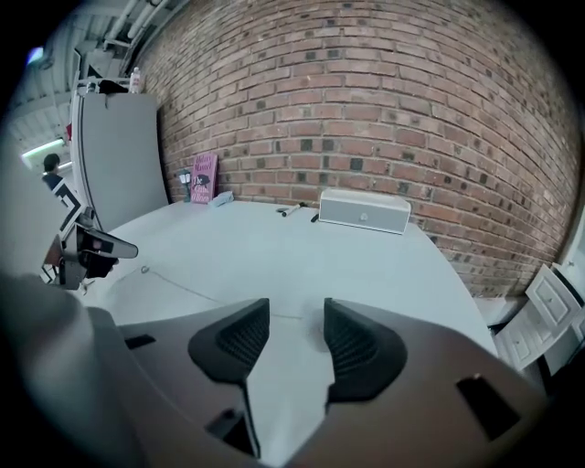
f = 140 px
Q1. the depth at the spot at pixel <184, 283> in centimetres? Tell me briefly.
A1. Roughly 18.9 cm from the viewpoint.

Q2. Under 3 cm from the camera, the spot at pixel <345, 339>?
A2. No.

Q3. Does the spot at pixel <226, 164> lie farther from the camera than the spot at pixel <236, 329>?
A3. Yes.

Q4. The spot at pixel <313, 309> — depth in centimetres? Tell me briefly.
A4. About 16.2 cm.

Q5. Looking at this photo, is the spot at pixel <314, 226> farther from the camera than the spot at pixel <361, 249>?
A5. Yes.

Q6. In the actual world, the spot at pixel <361, 249> is how far from the spot at pixel <345, 339> in centimetres? Tell me briefly.
A6. It comes to 22.3 cm.

Q7. distance from the spot at pixel <236, 329> to the spot at pixel <313, 309> in centimetres? Tell me briefly.
A7. Straight line: 12.3 cm.

